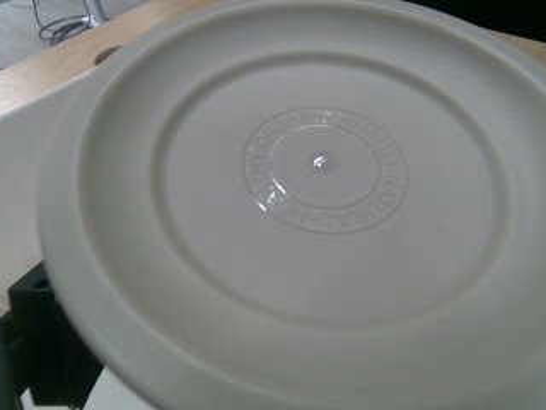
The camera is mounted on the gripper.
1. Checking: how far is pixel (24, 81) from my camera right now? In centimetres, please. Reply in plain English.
Seen from the camera, pixel (24, 81) lies at a depth of 35.5 cm.
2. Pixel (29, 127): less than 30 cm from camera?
Yep.
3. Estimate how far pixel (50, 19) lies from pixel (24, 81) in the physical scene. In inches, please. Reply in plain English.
The Euclidean distance from pixel (24, 81) to pixel (50, 19) measures 72.1 in.
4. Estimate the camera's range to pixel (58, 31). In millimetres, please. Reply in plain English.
Seen from the camera, pixel (58, 31) lies at a depth of 1705 mm.
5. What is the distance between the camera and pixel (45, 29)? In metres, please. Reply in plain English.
From the viewpoint of this photo, pixel (45, 29) is 1.717 m away.
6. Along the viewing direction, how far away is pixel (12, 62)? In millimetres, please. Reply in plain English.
Looking through the camera, pixel (12, 62) is about 1527 mm away.
